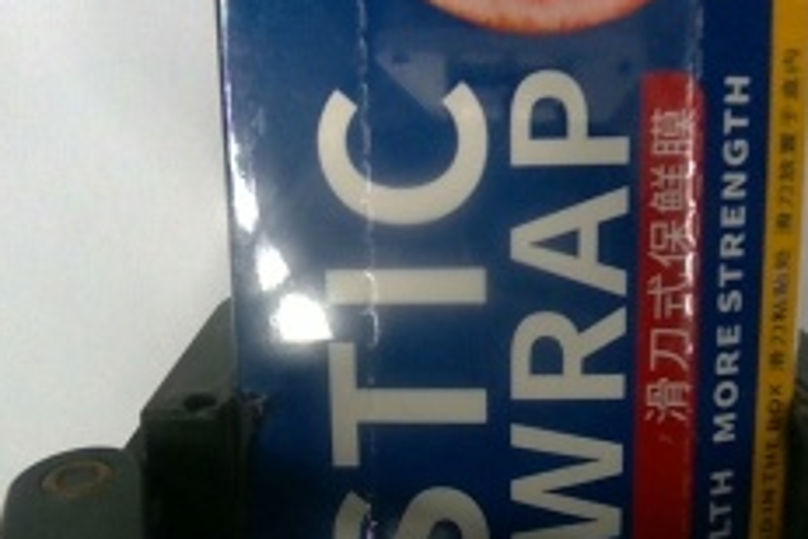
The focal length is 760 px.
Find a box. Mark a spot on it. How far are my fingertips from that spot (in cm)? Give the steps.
Where the fingertips would meet: pixel (475, 351), depth: about 11.2 cm
Box: pixel (515, 54), depth: about 6.0 cm
Forward = object depth - fingertip depth = 6.0 - 11.2 = -5.2 cm
Right of the fingertips: about -0.1 cm
Down from the fingertips: about -2.7 cm
Total distance = sqrt(forward^2 + right^2 + down^2) = sqrt((-5.2)^2 + (-0.1)^2 + (-2.7)^2) = 5.9 cm
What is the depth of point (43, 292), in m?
0.13
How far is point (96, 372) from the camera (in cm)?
13.5
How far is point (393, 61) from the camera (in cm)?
6.2
